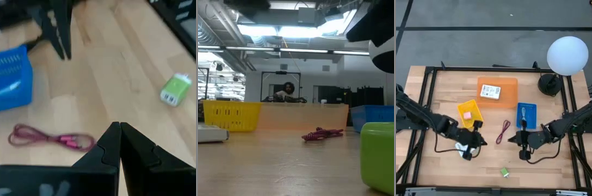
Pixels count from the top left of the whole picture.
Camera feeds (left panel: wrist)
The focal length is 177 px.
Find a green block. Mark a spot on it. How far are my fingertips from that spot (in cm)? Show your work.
Where the fingertips would meet: at (114, 130), depth ≈ 11.0 cm
Green block: at (174, 89), depth ≈ 27.3 cm
Ahead = object depth - fingertip depth = 27.3 - 11.0 = 16.3 cm
Right of the fingertips ≈ 10.8 cm
Down from the fingertips ≈ -3.5 cm
Straight-line distance = √(ahead² + right² + down²) = √(16.3² + 10.8² + (-3.5)²) = 19.9 cm
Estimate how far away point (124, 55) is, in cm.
36.9
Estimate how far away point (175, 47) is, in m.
0.359
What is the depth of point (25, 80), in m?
0.316
